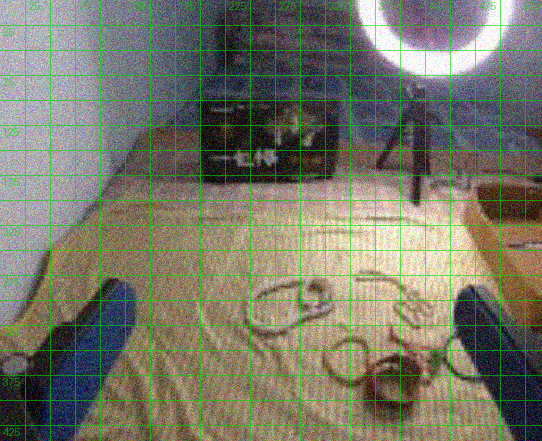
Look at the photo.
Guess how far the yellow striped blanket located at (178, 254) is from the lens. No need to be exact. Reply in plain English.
About 51 centimeters from the camera.
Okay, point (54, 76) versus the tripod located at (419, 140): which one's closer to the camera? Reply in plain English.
Point (54, 76) is closer.
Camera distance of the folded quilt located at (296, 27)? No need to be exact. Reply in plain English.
Looks like 120 centimeters.
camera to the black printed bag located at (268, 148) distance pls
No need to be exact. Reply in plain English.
Depth: 64 centimeters.
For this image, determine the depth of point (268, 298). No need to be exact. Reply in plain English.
It's roughly 46 centimeters from the lens.
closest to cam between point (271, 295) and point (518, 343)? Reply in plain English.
Point (518, 343) is nearer the lens.
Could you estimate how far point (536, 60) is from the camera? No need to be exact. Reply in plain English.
About 155 centimeters from the camera.
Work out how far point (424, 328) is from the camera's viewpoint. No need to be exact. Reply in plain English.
Estimated at 42 centimeters.
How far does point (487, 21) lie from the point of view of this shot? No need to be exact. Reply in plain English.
Around 48 centimeters.
